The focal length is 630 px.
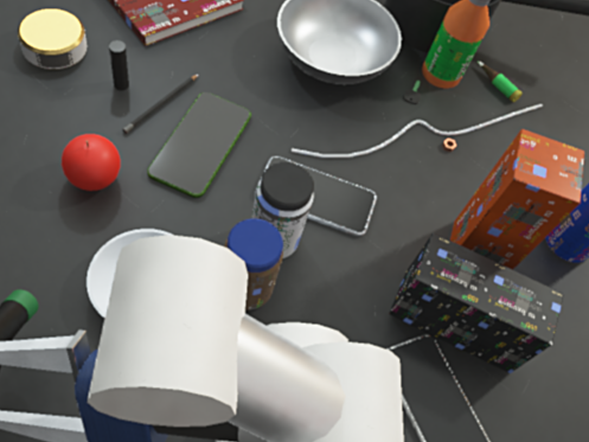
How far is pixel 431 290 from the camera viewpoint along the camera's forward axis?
2.165 ft

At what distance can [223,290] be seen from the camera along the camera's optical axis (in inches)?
15.17

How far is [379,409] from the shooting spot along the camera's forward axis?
1.415 ft

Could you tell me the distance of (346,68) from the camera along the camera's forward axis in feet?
3.056

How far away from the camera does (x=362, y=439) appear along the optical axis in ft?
1.362

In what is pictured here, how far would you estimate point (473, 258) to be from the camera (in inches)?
26.78

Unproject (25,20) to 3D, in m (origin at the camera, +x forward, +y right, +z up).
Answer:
(0.838, -0.360, 0.268)

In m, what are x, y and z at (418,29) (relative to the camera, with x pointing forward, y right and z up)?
(0.953, 0.189, 0.291)

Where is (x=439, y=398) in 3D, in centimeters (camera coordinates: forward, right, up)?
(68.5, 15.8, -19.5)

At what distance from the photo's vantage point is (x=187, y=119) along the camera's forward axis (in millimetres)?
830

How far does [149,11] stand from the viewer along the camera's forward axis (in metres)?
0.909

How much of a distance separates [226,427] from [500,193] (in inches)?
14.67

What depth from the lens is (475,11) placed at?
33.22 inches
